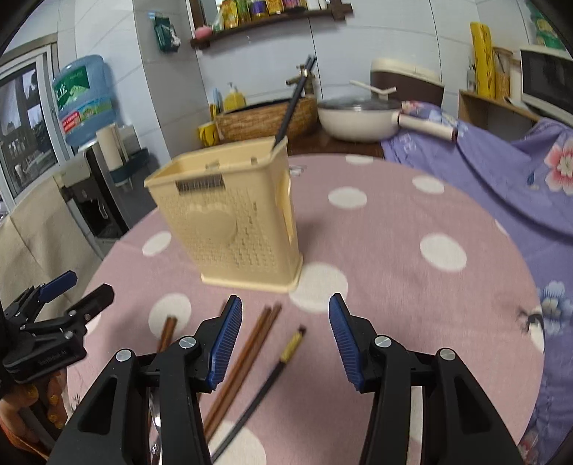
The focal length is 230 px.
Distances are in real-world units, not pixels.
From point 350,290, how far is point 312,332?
6.5 cm

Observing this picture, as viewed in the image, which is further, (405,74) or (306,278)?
(405,74)

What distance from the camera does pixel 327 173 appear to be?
1.601ft

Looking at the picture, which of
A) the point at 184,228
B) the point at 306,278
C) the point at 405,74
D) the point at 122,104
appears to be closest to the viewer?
the point at 184,228

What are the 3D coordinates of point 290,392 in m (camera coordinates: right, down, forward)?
(0.003, 0.139, 0.162)

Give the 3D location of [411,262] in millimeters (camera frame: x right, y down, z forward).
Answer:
(155, 36, 252)

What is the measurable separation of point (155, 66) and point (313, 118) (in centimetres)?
69.6

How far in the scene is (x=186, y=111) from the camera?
0.875 metres

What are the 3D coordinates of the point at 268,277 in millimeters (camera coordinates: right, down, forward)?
(-20, 50, 249)

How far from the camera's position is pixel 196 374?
61 mm

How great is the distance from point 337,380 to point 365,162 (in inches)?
19.01

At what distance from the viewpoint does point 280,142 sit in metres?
0.196

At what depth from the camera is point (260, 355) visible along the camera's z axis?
0.196m

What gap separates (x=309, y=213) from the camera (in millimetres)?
373

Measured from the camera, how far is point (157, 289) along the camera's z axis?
290mm

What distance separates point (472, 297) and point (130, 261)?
543mm

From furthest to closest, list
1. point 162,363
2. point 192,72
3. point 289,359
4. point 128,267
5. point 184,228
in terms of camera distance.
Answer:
point 192,72 → point 128,267 → point 184,228 → point 289,359 → point 162,363

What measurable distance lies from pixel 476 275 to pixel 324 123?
61.4 cm

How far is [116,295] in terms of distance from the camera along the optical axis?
29.2cm

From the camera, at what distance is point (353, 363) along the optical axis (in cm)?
7.1

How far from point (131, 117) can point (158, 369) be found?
1057 mm

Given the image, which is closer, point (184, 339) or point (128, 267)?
point (184, 339)

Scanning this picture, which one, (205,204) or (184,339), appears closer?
(184,339)
